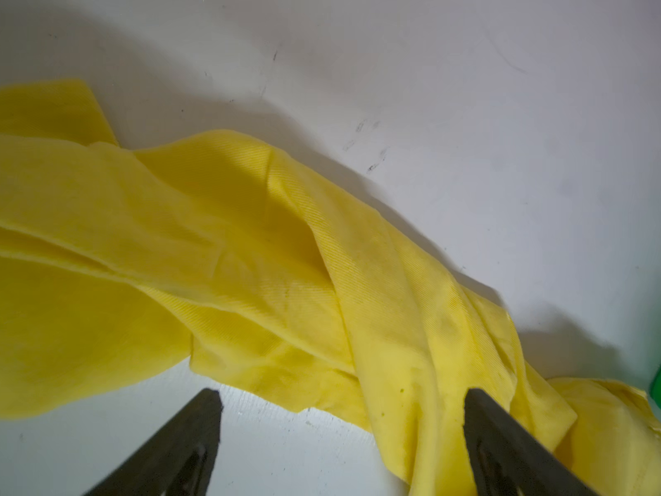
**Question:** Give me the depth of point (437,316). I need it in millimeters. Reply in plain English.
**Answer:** Looking through the camera, point (437,316) is about 216 millimeters away.

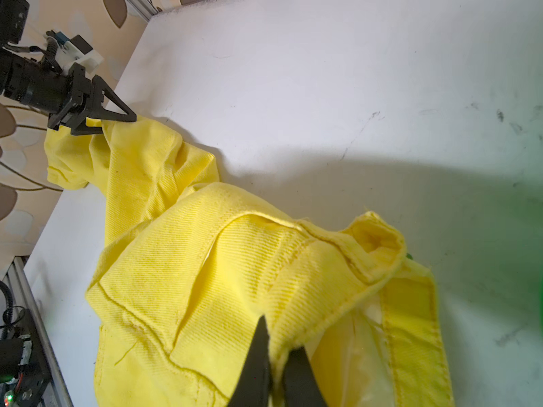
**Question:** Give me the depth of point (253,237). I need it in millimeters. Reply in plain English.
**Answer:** Looking through the camera, point (253,237) is about 119 millimeters away.

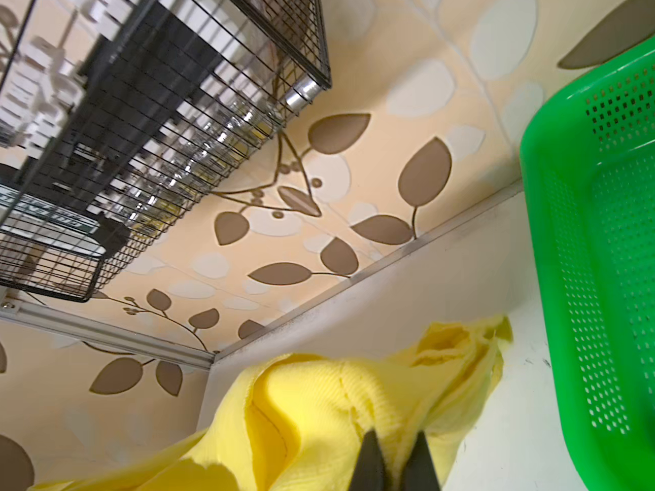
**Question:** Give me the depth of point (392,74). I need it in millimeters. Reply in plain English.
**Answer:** Looking through the camera, point (392,74) is about 362 millimeters away.

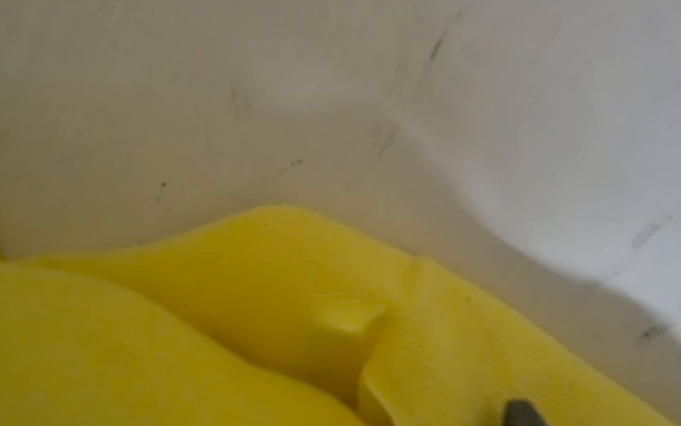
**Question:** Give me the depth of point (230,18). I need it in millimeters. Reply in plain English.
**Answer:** Looking through the camera, point (230,18) is about 95 millimeters away.

